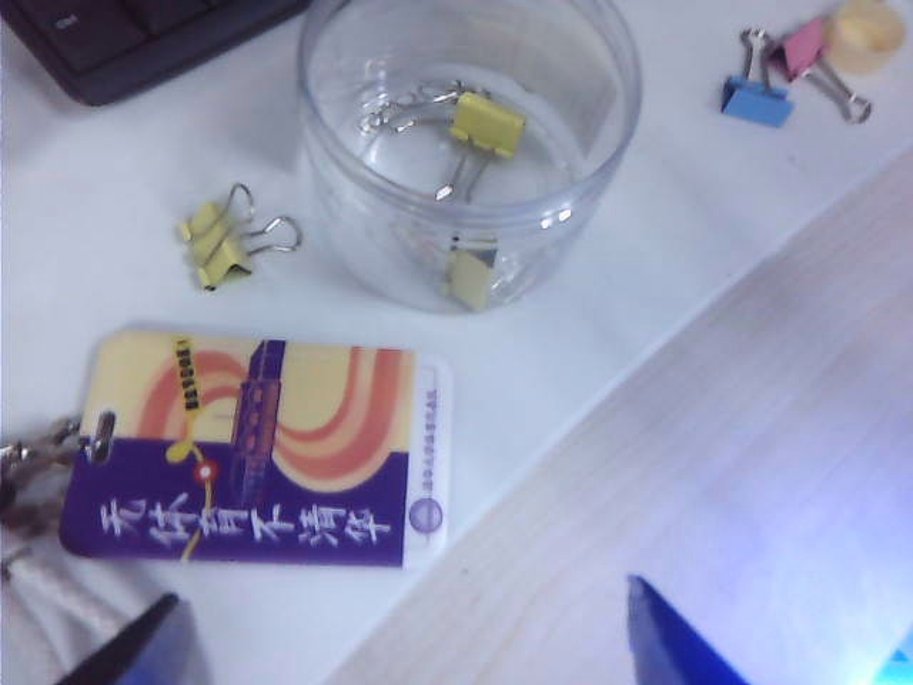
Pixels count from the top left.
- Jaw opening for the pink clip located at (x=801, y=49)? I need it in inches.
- Around 0.7 in
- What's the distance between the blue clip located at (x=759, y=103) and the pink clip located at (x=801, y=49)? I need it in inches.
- Around 1.4 in
